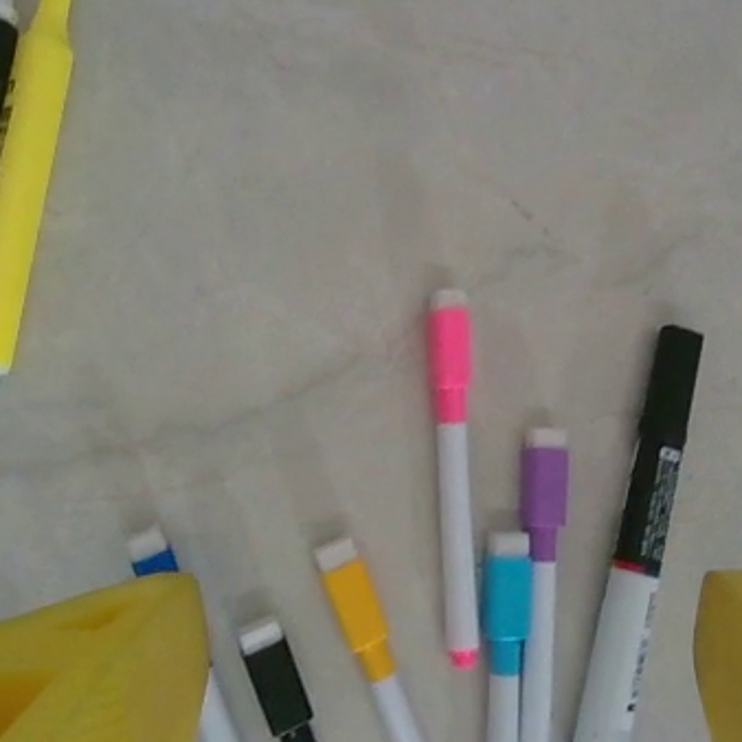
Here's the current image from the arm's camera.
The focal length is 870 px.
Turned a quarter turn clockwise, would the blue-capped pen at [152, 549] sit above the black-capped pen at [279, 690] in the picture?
yes

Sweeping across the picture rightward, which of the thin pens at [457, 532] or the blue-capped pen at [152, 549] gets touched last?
the thin pens

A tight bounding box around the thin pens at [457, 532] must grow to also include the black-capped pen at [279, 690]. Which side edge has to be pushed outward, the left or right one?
left

